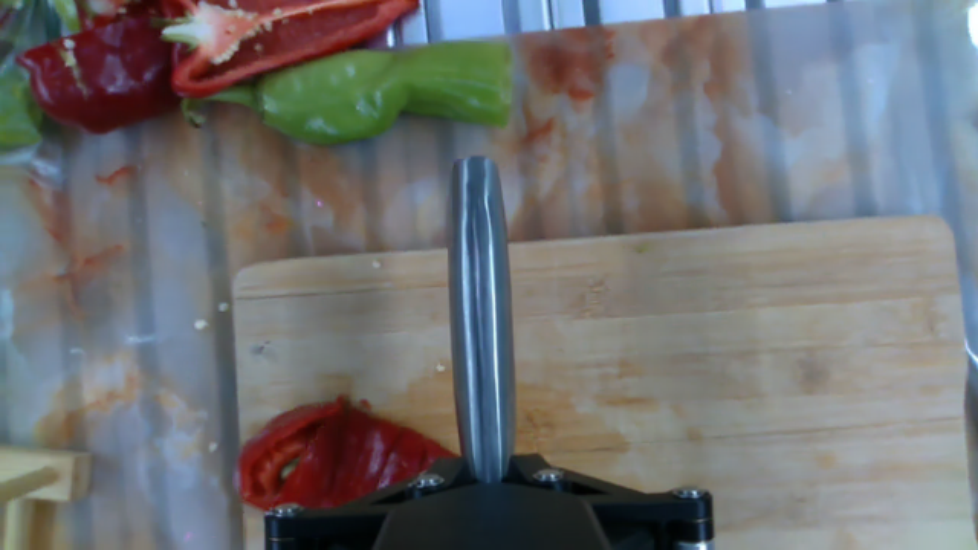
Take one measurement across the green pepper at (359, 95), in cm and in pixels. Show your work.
Physical span ≈ 12.5 cm
Opposite edges: (250, 107), (510, 79)
Apparent span = √((510 − 250)² + (107 − 79)²) = 262 px
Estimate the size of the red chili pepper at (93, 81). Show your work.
Physical span ≈ 6.2 cm
Opposite edges: (37, 101), (170, 56)
Apparent span = √((170 − 37)² + (101 − 56)²) = 140 px
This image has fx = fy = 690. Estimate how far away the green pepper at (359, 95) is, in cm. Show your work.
Distance = focal length × physical span ÷ apparent span = 690 × 12.5 ÷ 262 = 32.9 cm
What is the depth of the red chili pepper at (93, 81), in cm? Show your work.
Distance = focal length × physical span ÷ apparent span = 690 × 6.2 ÷ 140 = 30.6 cm
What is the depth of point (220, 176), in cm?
35.5
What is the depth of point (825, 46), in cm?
34.1
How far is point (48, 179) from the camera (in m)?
0.359
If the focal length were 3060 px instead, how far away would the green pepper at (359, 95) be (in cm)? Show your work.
Distance = focal length × physical span ÷ apparent span = 3060 × 12.5 ÷ 262 = 146.0 cm
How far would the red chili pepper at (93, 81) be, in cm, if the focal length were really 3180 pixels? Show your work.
Distance = focal length × physical span ÷ apparent span = 3180 × 6.2 ÷ 140 = 140.8 cm
